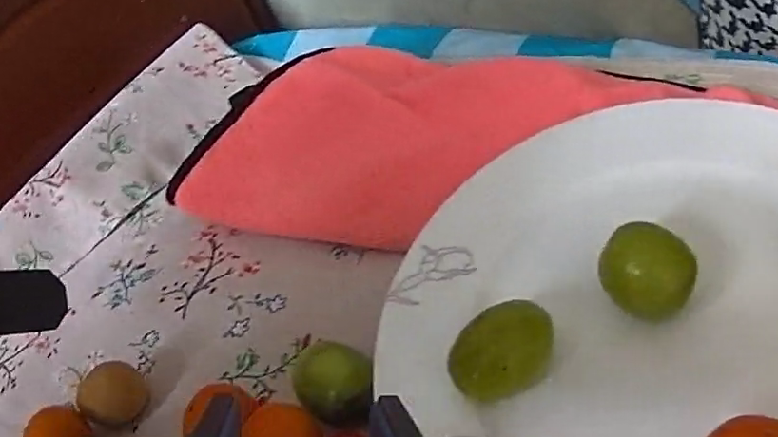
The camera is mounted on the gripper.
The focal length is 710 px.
Am I right that the green fruit @ x=500, y=354 is wider than 0.018 metres? Yes
From where this photo was taken, how far away is the green fruit @ x=500, y=354? Report lengths in m. No need to be exact. 0.21 metres
How far do you reckon the flowered cloth @ x=194, y=303 is from the green fruit @ x=500, y=354? Report lengths in m. No need to be exact. 0.16 metres
